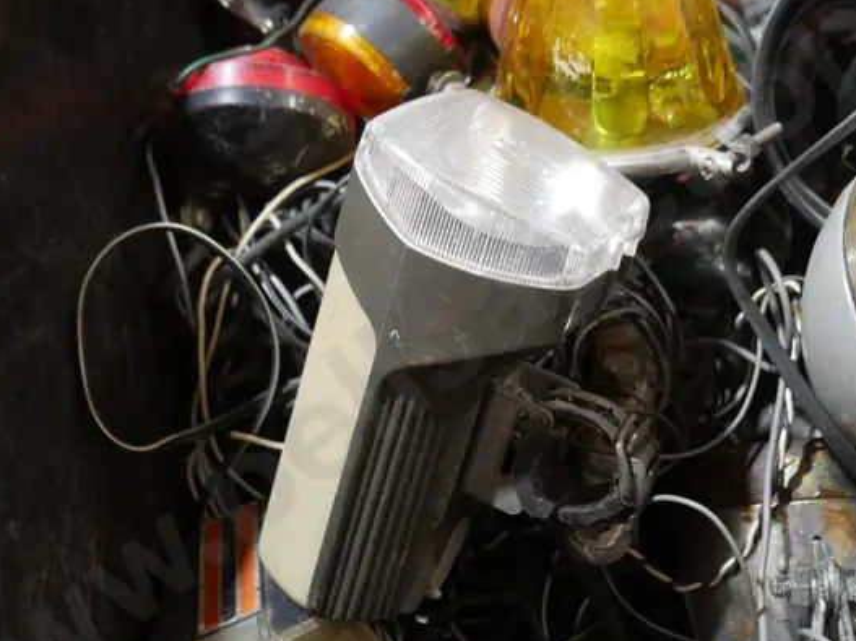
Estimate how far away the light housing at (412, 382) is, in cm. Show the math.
Edge pixels: (556, 128), (281, 591)
Real size ~ 15.3 cm
Apparent size = sqrt((556 - 281)**2 + (591 - 128)**2) = 539 px
Focal length ~ 1350 px
Distance = focal length * real size / apparent size = 1350 * 15.3 / 539 = 38.3 cm
